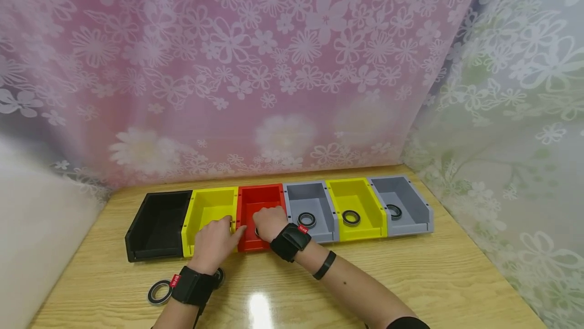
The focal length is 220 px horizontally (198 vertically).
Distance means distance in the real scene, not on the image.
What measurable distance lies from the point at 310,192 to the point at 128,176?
1.825 feet

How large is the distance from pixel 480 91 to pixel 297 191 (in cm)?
48.2

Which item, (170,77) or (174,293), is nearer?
(174,293)

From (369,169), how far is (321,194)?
26.6 cm

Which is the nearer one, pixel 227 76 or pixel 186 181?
pixel 227 76

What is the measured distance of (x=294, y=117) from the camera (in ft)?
1.879

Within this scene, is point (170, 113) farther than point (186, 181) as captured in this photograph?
No

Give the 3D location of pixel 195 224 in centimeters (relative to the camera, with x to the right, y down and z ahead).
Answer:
(-23.7, 17.1, 56.4)

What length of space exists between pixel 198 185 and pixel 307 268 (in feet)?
1.544

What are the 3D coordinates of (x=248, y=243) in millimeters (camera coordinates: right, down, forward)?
(-94, 207, 526)

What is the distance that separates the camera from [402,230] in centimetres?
55.4

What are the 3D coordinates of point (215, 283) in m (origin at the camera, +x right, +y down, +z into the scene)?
(-0.130, 0.236, 0.394)

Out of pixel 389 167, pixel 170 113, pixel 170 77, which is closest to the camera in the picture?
pixel 170 77

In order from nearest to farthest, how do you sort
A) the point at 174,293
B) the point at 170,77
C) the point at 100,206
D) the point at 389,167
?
the point at 174,293 → the point at 170,77 → the point at 100,206 → the point at 389,167

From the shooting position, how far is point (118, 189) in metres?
0.697

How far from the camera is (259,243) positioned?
20.92 inches

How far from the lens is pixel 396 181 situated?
26.52 inches

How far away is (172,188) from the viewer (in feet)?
2.337

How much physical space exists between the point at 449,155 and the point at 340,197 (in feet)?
1.081

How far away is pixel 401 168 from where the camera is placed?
31.07 inches

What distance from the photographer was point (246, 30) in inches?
16.50

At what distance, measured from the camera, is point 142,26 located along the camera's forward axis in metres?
0.403

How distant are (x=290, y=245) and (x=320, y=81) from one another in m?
0.396
